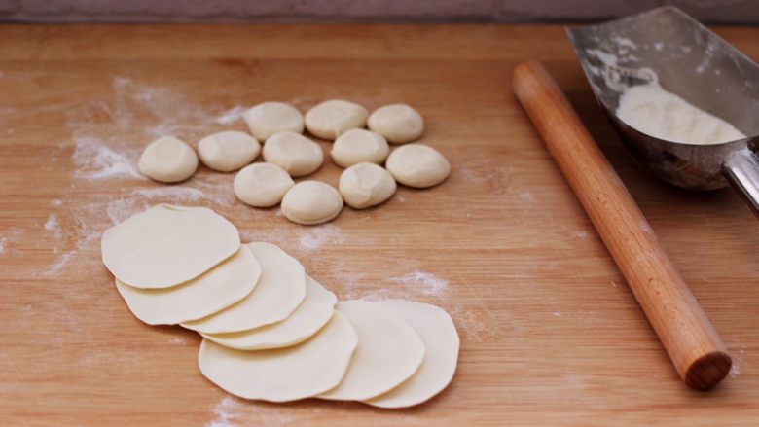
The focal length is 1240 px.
I'm about to grab the wooden rolling pin near <624, 233>. How wide is it?
-> 3.0 centimeters.
The flattened dough ball near <283, 365> length?
[a] 8.8 centimeters
[b] 5.2 centimeters
-> a
At what distance from the camera does the wooden rolling pin near <624, 233> appear?
[a] 142.6 centimeters
[b] 80.0 centimeters
-> b
How far off is the flattened dough ball near <283, 365> from whoever took this picture?
[a] 327.2 centimeters
[b] 155.3 centimeters
[c] 73.7 centimeters
-> c
